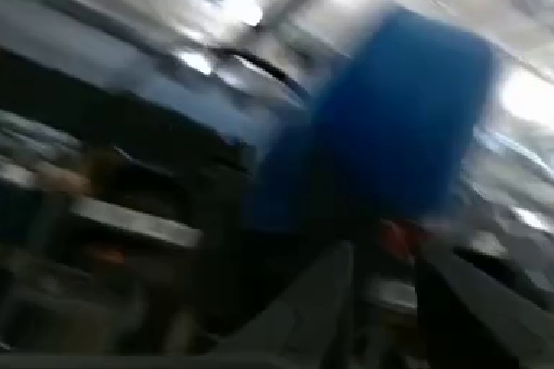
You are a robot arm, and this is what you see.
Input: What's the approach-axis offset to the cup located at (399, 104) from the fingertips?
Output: About 5.5 centimeters
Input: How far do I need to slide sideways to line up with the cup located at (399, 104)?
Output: Right: 1.0 centimeters
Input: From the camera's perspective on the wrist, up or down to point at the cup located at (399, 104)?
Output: Up
